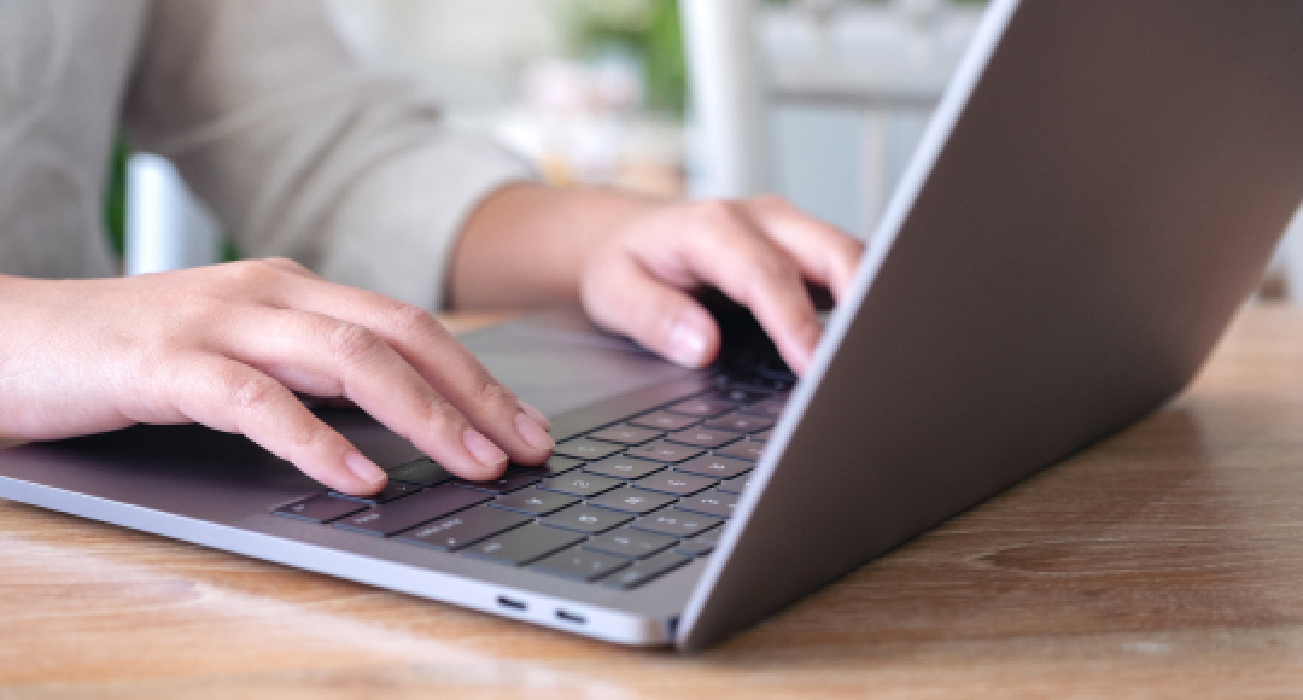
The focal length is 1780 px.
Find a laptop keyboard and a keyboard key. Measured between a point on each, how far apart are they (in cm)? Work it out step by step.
Laptop keyboard: pixel (587, 491), depth: about 52.1 cm
Keyboard key: pixel (411, 510), depth: about 50.4 cm
Gap across the image: about 5.0 cm
Depth gap = 52.1 - 50.4 = 1.7 cm
Total distance = sqrt(gap across the image^2 + depth gap^2) = sqrt(5.0^2 + 1.7^2) = 5.3 cm
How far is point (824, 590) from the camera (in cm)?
48.4
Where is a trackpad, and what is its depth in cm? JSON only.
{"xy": [565, 365], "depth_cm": 70.8}
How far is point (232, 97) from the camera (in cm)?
102.1
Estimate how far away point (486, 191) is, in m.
0.971
